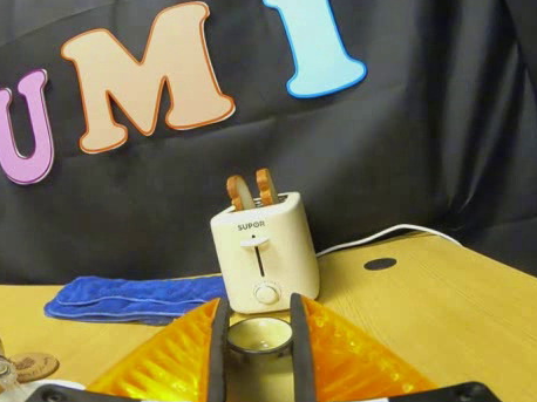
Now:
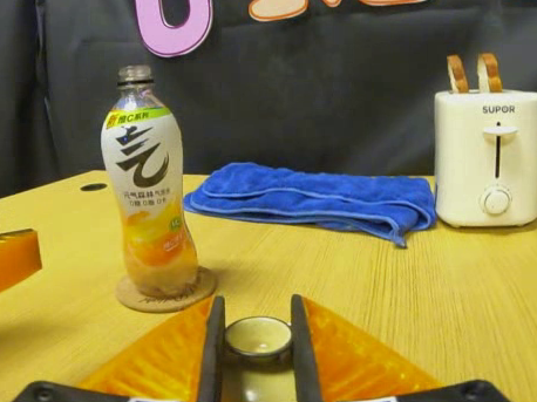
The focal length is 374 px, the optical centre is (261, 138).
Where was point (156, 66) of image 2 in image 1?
[15, 192]
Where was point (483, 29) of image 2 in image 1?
[281, 136]
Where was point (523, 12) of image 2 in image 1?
[316, 112]
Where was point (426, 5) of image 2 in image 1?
[228, 122]
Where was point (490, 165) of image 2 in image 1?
[256, 268]
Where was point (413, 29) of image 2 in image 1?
[219, 146]
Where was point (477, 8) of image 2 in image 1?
[274, 117]
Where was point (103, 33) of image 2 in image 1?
out of view
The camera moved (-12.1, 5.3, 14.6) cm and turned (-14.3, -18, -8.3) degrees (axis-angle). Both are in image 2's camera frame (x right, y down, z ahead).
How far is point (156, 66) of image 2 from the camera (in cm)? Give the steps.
In image 1: (15, 192)
Lens distortion: too large to triangulate
Depth ≈ 88.9 cm
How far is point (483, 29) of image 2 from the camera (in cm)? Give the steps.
In image 1: (281, 136)
Lens distortion: too large to triangulate
Depth ≈ 59.0 cm
